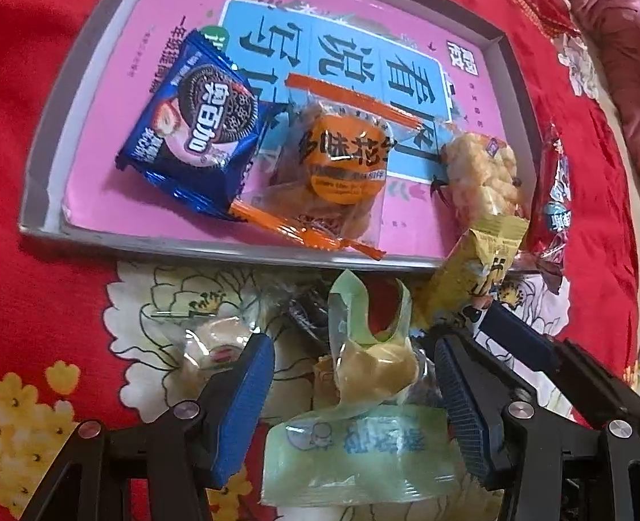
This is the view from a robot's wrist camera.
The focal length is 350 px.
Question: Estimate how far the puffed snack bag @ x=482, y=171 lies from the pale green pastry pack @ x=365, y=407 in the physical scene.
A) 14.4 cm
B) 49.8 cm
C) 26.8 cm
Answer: A

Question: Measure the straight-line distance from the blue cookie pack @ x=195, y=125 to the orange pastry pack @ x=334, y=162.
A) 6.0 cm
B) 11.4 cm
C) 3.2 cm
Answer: A

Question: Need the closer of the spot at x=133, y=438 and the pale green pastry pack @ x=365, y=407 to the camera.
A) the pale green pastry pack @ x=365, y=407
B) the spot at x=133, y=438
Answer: B

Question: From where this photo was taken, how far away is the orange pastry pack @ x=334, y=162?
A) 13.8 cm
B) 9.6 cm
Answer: A

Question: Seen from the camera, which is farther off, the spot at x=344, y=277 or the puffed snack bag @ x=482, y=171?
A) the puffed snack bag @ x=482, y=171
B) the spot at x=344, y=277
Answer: A

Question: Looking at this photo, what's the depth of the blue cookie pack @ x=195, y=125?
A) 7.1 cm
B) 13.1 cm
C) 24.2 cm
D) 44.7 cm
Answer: B

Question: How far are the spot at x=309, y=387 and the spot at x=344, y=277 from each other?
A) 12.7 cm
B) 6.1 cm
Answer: B

